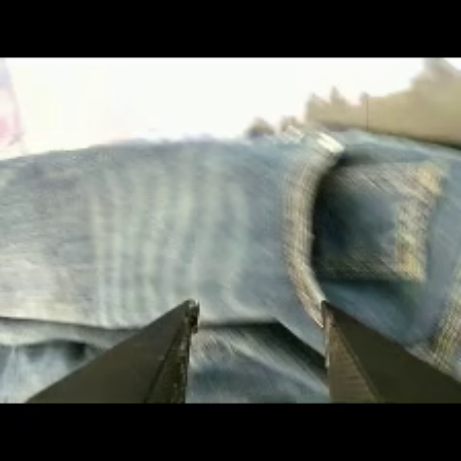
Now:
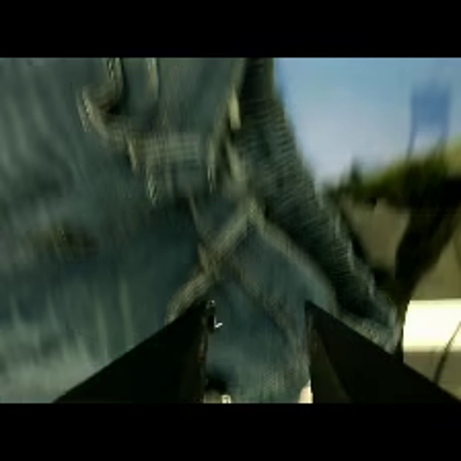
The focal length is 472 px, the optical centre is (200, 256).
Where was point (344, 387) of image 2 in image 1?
on the gripper
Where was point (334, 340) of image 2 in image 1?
on the gripper
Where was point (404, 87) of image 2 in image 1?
out of view
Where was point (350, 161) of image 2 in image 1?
out of view
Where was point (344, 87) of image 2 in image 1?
out of view
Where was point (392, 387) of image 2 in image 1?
on the gripper
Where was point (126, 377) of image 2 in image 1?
on the gripper
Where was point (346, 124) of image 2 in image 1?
out of view
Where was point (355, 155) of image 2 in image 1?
out of view
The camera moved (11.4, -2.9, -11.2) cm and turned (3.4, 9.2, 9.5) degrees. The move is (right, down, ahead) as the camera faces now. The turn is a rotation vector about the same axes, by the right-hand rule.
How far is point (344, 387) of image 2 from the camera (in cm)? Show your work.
Match in image 1: it moves with the camera, so can't triangulate
Depth by eye: about 11.6 cm
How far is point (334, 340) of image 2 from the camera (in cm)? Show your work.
Match in image 1: it moves with the camera, so can't triangulate
Depth by eye: about 12.9 cm
